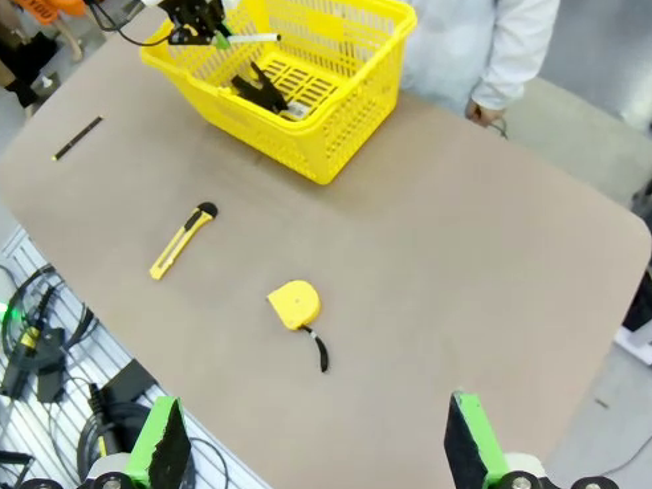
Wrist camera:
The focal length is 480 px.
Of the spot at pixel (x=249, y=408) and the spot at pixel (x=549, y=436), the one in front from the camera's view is the spot at pixel (x=549, y=436).
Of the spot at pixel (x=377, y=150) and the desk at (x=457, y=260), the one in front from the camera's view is the desk at (x=457, y=260).
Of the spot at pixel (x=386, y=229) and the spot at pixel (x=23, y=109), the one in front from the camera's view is the spot at pixel (x=386, y=229).
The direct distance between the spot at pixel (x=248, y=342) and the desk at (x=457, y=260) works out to 12 inches.
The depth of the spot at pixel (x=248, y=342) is 25 inches.
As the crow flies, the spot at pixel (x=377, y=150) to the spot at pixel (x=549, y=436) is 19 inches.
